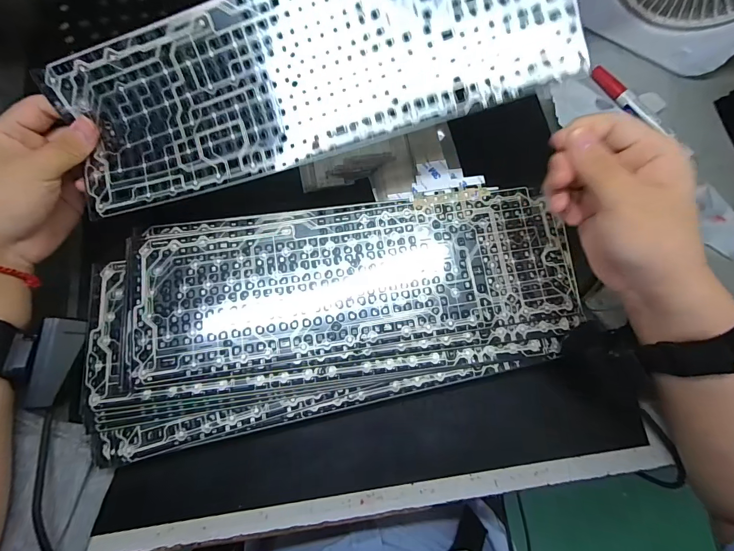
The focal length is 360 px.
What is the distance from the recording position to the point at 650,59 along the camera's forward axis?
43.0 cm

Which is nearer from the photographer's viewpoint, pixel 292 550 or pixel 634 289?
pixel 634 289

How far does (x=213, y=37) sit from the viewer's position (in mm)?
258

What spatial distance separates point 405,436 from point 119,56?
0.365 meters

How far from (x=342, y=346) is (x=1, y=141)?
11.40 inches

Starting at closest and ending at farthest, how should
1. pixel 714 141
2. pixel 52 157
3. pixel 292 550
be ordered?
1. pixel 52 157
2. pixel 292 550
3. pixel 714 141

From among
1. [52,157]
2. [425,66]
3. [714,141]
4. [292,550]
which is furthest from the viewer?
[714,141]

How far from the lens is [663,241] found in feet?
0.741

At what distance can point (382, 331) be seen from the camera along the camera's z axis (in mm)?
302

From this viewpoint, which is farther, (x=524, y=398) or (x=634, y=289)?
(x=524, y=398)

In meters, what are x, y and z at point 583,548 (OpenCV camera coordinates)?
(0.661, 0.832, 1.114)

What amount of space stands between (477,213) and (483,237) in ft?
0.073

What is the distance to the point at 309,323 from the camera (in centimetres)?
30.0

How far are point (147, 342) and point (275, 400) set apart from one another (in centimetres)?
11.2

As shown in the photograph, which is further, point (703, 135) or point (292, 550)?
point (703, 135)

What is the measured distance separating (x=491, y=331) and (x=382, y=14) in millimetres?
248

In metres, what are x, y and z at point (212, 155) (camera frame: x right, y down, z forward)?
(-0.117, -0.091, 0.278)

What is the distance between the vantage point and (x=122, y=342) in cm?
29.2

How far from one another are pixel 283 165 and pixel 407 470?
26.1 cm

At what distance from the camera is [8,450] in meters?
0.277

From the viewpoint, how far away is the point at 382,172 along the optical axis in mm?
354

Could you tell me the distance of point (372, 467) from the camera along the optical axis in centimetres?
30.0

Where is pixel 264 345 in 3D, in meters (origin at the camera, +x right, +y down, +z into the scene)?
(-0.083, 0.056, 0.294)
